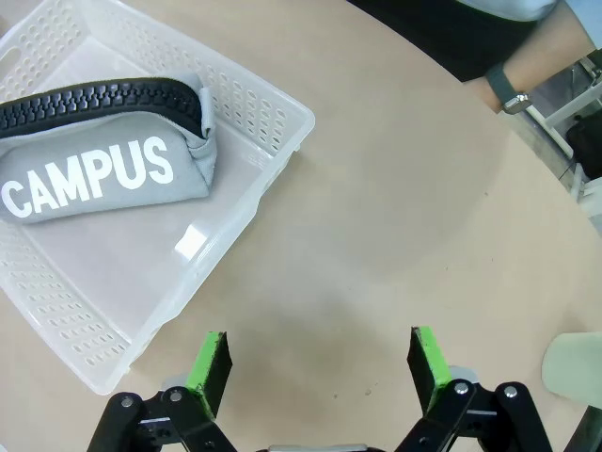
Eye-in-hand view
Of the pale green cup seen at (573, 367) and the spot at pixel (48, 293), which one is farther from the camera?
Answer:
the pale green cup seen at (573, 367)
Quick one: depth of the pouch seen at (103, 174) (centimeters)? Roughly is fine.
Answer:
about 21 cm
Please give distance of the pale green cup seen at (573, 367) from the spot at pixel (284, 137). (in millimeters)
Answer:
about 330 mm
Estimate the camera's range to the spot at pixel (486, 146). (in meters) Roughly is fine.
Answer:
about 0.30 m
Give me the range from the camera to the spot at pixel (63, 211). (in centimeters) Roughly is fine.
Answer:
about 22 cm
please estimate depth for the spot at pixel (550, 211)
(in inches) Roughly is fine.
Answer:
about 12 in
